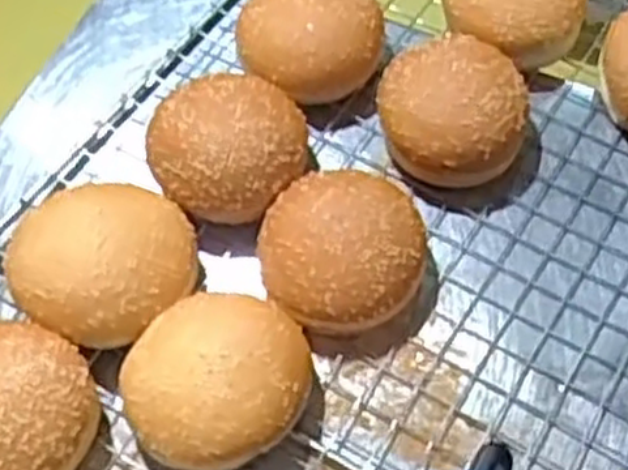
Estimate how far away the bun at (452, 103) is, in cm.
66.9
